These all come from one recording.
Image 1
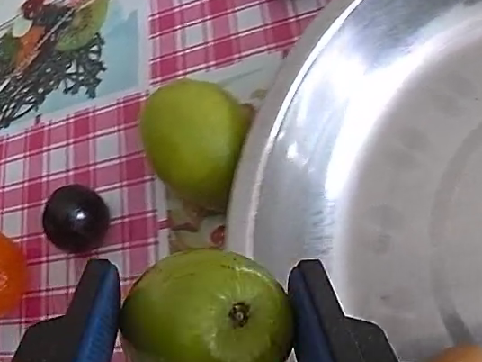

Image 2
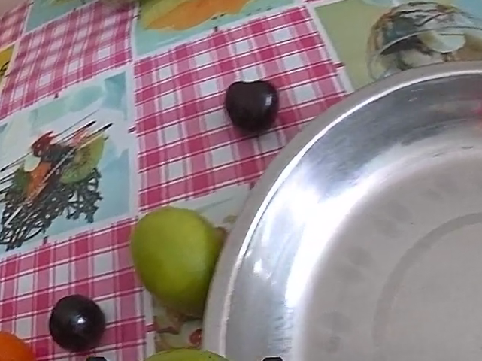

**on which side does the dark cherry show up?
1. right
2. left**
2.

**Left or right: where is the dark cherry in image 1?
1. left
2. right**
1.

